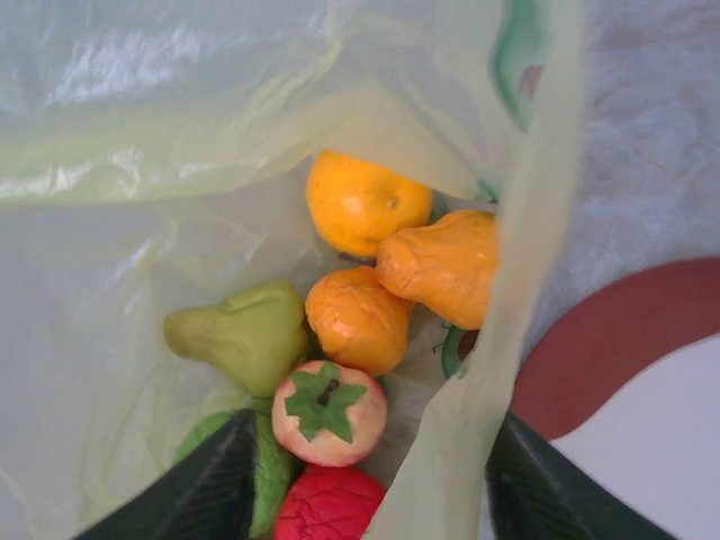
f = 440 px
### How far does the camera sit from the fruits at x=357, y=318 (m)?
Maybe 0.238 m.

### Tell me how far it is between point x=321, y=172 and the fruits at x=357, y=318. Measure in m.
roughly 0.092 m

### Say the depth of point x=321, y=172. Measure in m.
Estimated at 0.265 m.

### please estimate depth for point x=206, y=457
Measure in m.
0.076 m.

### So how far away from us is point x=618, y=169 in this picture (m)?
About 0.283 m from the camera.

